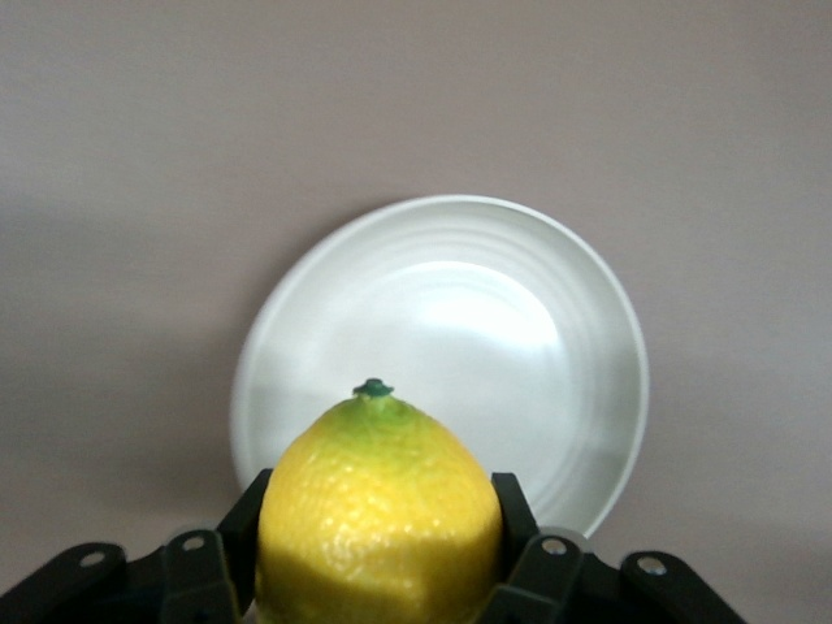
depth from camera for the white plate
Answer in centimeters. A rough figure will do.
roughly 24 centimeters
